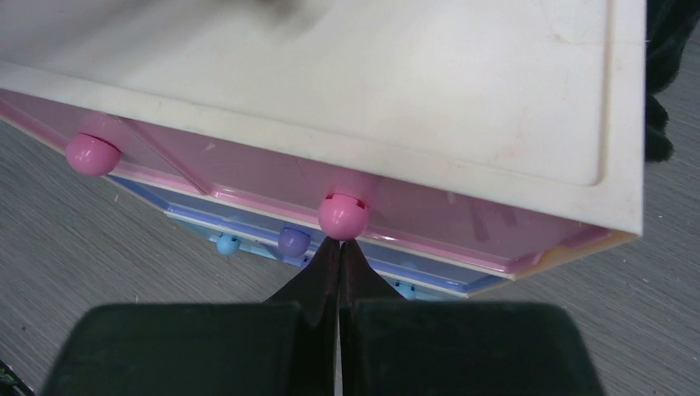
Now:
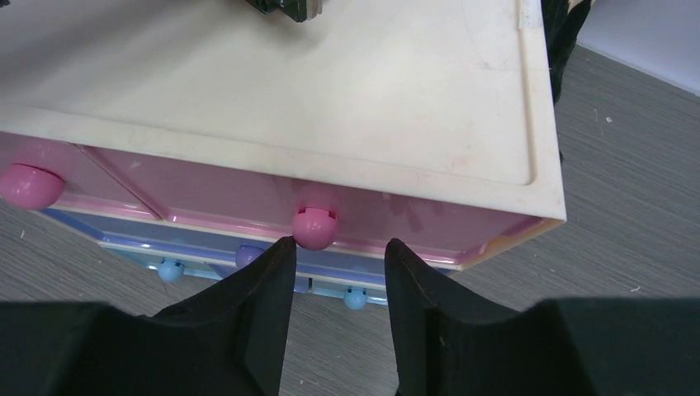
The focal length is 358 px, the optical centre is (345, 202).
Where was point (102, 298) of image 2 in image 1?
[175, 260]
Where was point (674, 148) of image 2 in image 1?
out of view
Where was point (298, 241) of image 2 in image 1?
moved
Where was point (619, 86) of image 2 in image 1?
out of view
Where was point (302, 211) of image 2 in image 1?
moved
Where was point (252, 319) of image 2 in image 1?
on the gripper
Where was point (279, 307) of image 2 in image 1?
on the gripper
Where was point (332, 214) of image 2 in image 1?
moved
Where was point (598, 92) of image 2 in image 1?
out of view
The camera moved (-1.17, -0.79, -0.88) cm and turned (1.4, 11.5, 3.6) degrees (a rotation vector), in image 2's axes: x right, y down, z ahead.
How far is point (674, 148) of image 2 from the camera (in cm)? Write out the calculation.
Match in image 1: out of view, so can't triangulate
Estimated depth ≈ 43.5 cm
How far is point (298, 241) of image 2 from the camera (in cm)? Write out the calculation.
Match in image 1: it moved, so can't triangulate
Estimated depth ≈ 13.9 cm
